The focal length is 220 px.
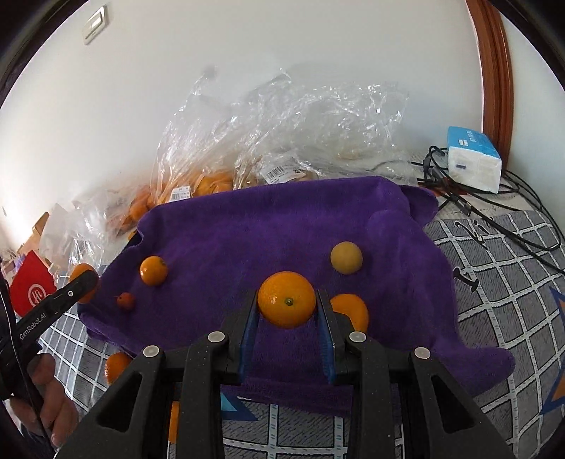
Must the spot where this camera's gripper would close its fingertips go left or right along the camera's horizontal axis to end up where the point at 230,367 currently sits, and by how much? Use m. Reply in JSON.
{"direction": "left", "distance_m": 0.021}

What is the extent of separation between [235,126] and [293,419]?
0.378 m

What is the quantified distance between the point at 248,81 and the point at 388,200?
0.982ft

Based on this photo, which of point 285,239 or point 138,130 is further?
point 138,130

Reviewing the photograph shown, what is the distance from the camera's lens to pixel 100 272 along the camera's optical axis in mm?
259

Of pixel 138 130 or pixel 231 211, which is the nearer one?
pixel 231 211

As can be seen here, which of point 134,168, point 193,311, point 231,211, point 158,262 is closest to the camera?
point 193,311

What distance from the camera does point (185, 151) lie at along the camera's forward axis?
33.4 cm

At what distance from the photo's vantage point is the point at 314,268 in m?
0.186

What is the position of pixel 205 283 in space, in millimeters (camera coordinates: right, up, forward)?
(-81, -42, 203)

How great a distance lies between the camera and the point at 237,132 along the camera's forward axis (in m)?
0.320

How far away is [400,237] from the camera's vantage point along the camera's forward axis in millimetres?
154

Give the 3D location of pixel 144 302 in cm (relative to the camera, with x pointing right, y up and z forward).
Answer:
(-16.1, -6.9, 20.1)

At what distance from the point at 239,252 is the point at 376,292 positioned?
0.462 ft

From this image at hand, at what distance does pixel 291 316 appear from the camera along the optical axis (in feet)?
0.322

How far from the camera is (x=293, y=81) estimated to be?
0.282 metres

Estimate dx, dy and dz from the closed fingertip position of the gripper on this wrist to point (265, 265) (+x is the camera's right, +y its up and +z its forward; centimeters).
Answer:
(-2.1, 1.4, 7.3)

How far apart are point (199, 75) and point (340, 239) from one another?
36.8 cm

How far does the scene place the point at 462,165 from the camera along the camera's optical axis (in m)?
0.216

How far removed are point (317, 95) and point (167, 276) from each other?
0.989 ft

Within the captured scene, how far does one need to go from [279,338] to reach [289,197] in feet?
0.507

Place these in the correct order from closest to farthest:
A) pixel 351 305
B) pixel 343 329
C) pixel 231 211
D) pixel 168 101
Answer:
1. pixel 343 329
2. pixel 351 305
3. pixel 231 211
4. pixel 168 101

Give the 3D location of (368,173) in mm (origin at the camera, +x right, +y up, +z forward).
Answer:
(111, 92, 273)

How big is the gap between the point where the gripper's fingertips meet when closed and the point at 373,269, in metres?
0.082

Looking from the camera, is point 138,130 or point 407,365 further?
point 138,130

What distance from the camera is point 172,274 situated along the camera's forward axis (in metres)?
0.222

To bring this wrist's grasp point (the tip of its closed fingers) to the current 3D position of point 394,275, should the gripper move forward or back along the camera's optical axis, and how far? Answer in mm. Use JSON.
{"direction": "forward", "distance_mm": 20}
